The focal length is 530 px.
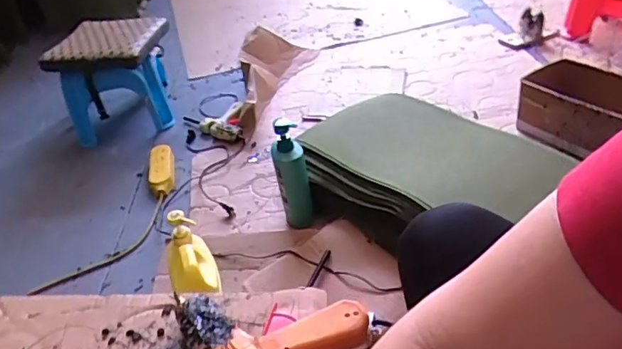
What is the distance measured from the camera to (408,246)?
559 millimetres

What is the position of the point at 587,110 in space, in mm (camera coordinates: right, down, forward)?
(614, -143, 1174)

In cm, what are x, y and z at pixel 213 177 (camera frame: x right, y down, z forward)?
(-24.7, 0.8, 134.4)

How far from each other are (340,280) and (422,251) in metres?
0.488

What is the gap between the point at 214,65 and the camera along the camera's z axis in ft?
6.286

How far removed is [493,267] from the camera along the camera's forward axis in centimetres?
29.2

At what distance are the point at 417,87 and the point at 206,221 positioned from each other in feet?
2.460

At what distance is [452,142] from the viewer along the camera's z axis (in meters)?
1.122

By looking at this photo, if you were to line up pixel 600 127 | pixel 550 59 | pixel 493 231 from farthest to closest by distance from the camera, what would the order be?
pixel 550 59 → pixel 600 127 → pixel 493 231

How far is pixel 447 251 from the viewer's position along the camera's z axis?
21.61 inches

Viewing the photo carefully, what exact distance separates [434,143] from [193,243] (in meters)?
0.552

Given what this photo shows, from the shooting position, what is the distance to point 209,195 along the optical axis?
1295mm

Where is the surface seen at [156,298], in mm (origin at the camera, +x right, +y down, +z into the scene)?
(-180, 145, 620)

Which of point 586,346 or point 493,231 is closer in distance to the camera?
point 586,346

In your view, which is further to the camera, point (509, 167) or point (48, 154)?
point (48, 154)

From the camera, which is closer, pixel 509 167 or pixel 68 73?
pixel 509 167

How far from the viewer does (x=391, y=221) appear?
1.011 meters

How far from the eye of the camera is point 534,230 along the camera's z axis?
0.911 ft

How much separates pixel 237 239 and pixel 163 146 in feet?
1.434

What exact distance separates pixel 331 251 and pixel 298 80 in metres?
0.757

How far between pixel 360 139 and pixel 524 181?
34.0cm

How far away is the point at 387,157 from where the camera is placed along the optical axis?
1093 mm

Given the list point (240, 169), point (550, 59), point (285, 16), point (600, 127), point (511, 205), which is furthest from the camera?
point (285, 16)
